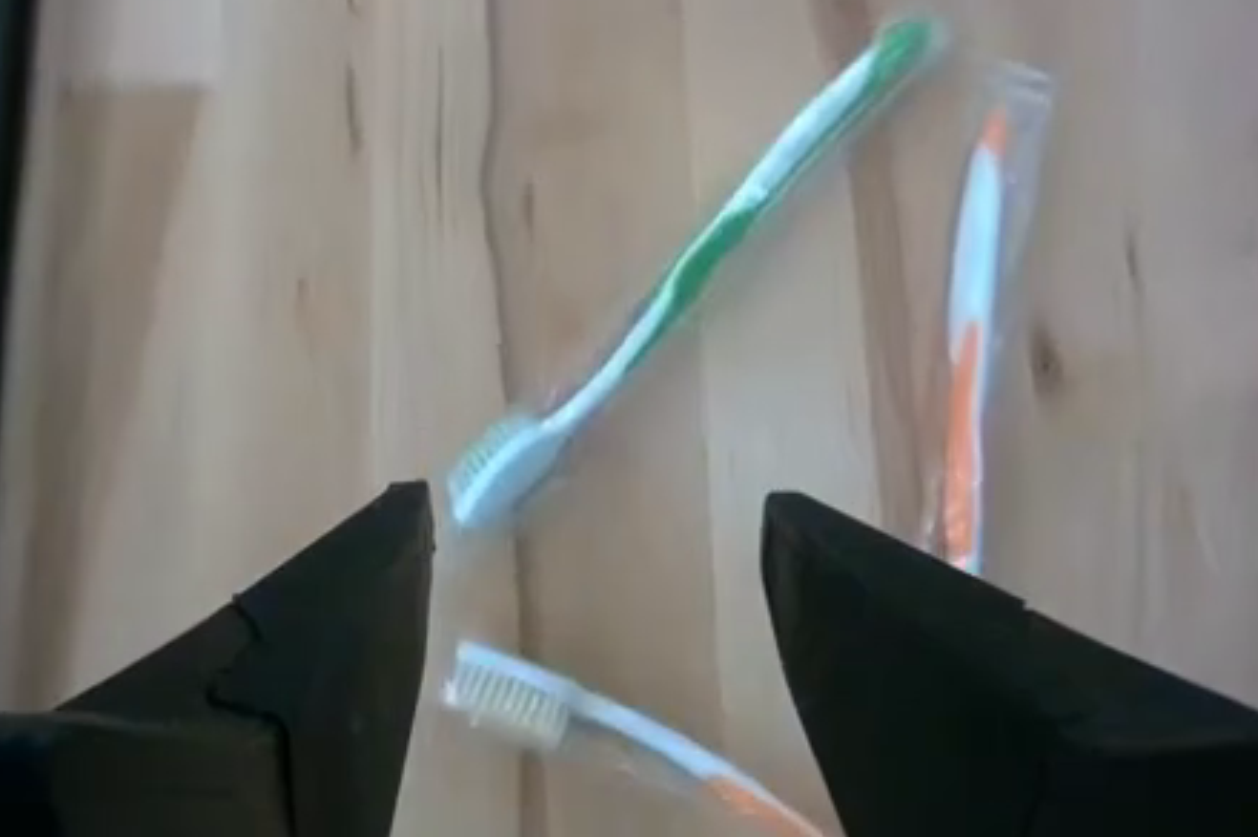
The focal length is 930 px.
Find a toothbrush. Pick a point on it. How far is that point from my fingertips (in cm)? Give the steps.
Where the fingertips would meet: at (600, 527), depth ≈ 11.0 cm
Toothbrush: at (517, 451), depth ≈ 23.8 cm
Forward = object depth - fingertip depth = 23.8 - 11.0 = 12.8 cm
Right of the fingertips ≈ -0.9 cm
Down from the fingertips ≈ 0.3 cm
Straight-line distance = sqrt(forward^2 + right^2 + down^2) = sqrt(12.8^2 + (-0.9)^2 + 0.3^2) = 12.8 cm
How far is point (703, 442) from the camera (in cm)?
24.0
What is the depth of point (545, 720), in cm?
22.3
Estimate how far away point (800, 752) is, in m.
0.226
